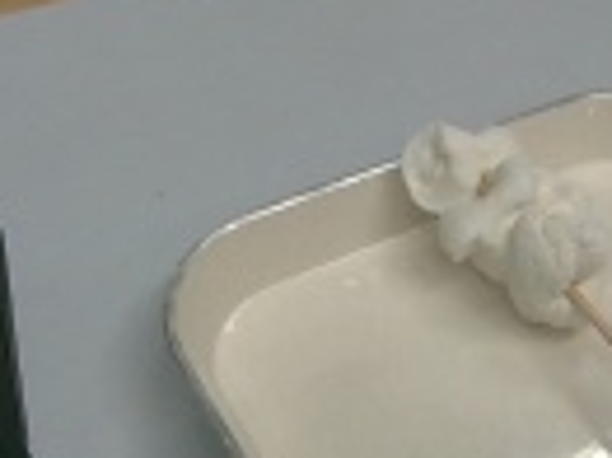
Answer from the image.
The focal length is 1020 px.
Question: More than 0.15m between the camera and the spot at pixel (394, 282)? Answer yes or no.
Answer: yes

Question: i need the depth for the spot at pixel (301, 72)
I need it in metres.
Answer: 0.296m

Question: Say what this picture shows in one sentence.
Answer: A shallow cream tray with a dark rim sits on a grey surface, with a lumpy, soft-looking white mass and the end of a thin tan stick at its right side.

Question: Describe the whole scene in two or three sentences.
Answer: A cream tray with rounded corners and a thin dark rim rests on a plain grey surface, partly cut off by the frame. A lumpy white mass that looks like cotton or something similarly soft lies at the tray's far edge on the right, with a thin tan stick beside it. A dark strip shows at the left edge of the picture, and a bit of tan is visible in the top left corner.

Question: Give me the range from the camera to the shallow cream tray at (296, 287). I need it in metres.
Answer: 0.234m

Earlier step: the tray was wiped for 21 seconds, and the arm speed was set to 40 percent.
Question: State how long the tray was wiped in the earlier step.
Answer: 21 seconds

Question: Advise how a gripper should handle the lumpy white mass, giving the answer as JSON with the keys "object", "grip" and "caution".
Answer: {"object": "lumpy white mass", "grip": "close gently around the thick middle and lift straight up", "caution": "it looks soft, so avoid squeezing hard, and keep clear of the tray rim and the thin stick"}

